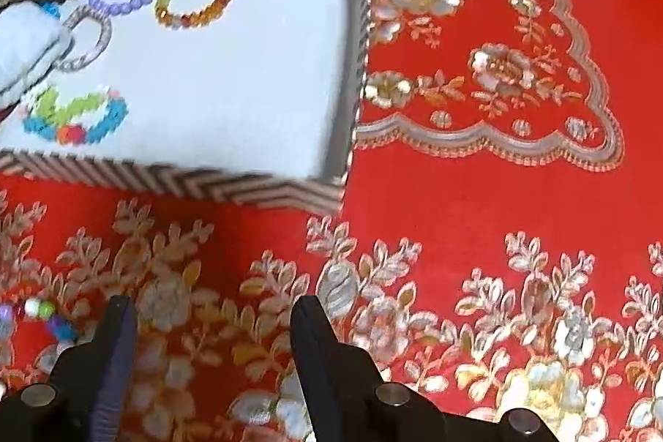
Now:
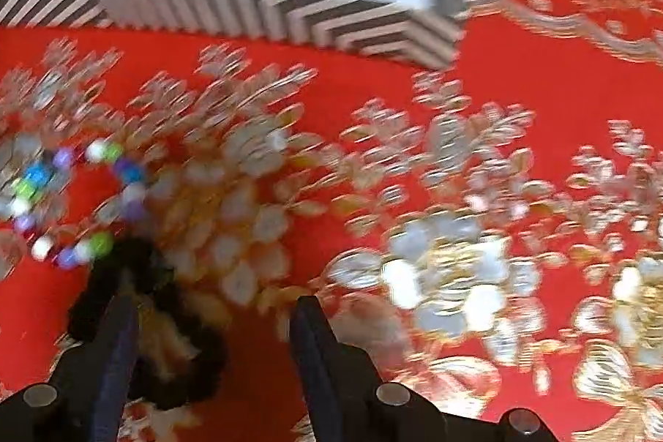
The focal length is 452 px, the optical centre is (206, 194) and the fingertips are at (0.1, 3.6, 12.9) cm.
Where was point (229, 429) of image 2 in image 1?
out of view
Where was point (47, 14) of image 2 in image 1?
out of view
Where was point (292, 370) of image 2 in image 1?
out of view
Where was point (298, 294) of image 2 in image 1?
[205, 430]
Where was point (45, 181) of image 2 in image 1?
out of view
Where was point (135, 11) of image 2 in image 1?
[54, 171]
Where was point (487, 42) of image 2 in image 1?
[380, 176]
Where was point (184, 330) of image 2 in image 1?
out of view
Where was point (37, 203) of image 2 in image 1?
out of view
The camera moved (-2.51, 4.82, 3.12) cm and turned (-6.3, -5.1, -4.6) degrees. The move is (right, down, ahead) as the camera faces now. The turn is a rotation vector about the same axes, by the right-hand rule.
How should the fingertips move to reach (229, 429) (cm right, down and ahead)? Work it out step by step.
In image 1: out of view, so can't triangulate
Depth ≈ 14.8 cm
Right of the camera ≈ 0.8 cm
Down from the camera ≈ 8.5 cm
From the fingertips = (right, down, depth) - fingertips = (0.8, 8.5, 14.8) - (0.1, 3.6, 12.9) = (0.7, 4.9, 1.9) cm
Between the fingers? no
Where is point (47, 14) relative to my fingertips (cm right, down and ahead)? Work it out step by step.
In image 1: out of view, so can't triangulate
Depth ≈ 24.5 cm
Right of the camera ≈ -9.6 cm
Down from the camera ≈ -10.9 cm
From the fingertips = (right, down, depth) - fingertips = (-9.6, -10.9, 24.5) - (0.1, 3.6, 12.9) = (-9.7, -14.5, 11.6) cm
Between the fingers? no
